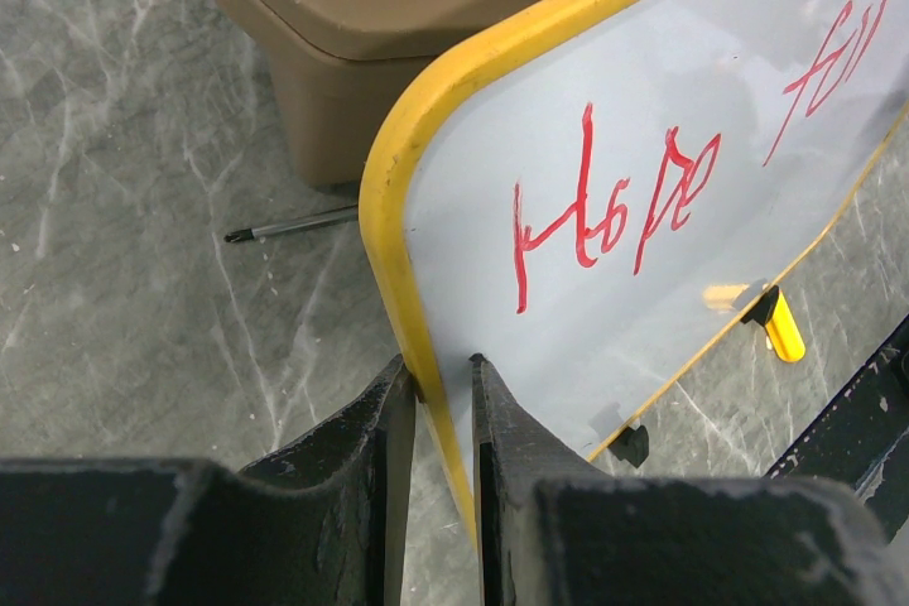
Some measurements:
If the word at pixel (683, 195) were pushed directly away from the centre of the photo, which way would it move in the image, left or right?
Answer:
Right.
To tow the word at pixel (683, 195) further from the centre of the photo, which side of it should the rope be tied to, right or left?
Answer:
Right.
